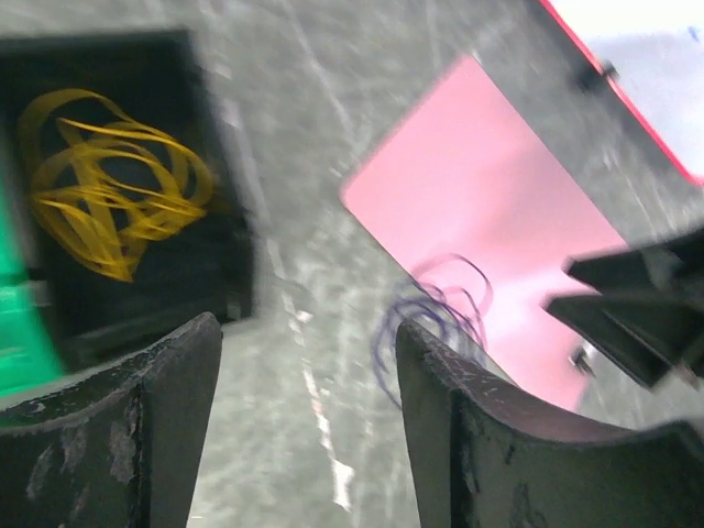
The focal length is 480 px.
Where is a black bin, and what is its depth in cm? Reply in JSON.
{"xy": [128, 77], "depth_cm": 29.8}
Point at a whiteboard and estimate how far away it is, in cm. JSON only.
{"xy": [699, 54], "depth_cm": 46.4}
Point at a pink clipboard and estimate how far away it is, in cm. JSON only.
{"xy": [462, 189], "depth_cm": 44.2}
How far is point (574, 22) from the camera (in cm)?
47.8
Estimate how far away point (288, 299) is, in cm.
36.5
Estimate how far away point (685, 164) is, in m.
0.51
